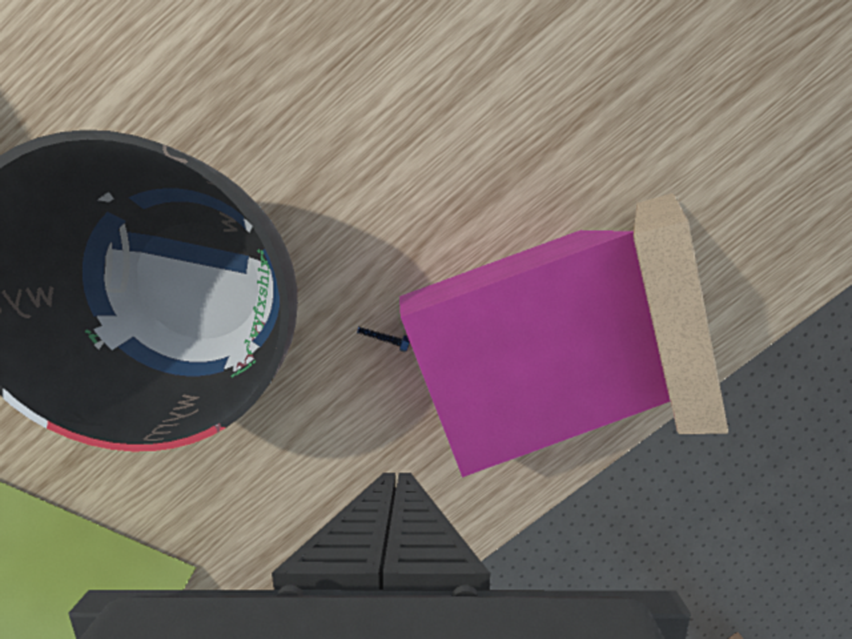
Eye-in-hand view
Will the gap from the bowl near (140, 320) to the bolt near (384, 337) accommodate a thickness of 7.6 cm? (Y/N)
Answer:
N.
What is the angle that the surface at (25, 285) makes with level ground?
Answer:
~74 degrees.
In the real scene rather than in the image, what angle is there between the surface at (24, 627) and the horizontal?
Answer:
~68 degrees.
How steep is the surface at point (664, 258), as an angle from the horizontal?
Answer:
~32 degrees.
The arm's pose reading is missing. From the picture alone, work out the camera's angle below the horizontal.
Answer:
~76 degrees.
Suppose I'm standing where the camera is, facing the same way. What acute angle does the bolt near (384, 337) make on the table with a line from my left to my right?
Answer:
~19 degrees.
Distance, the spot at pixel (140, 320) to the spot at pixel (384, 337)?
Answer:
~11.8 cm.
